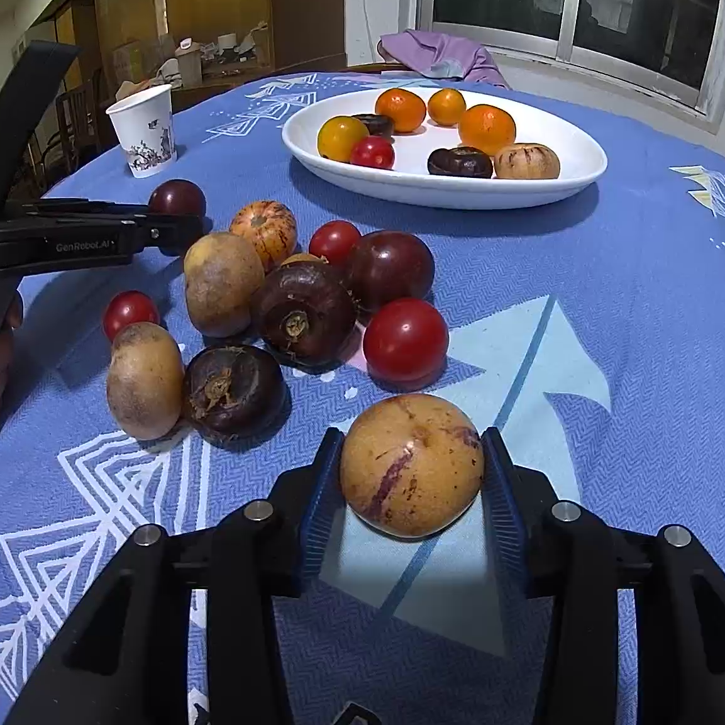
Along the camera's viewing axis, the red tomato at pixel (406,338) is 0.14 m out.
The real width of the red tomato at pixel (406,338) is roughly 0.03 m.
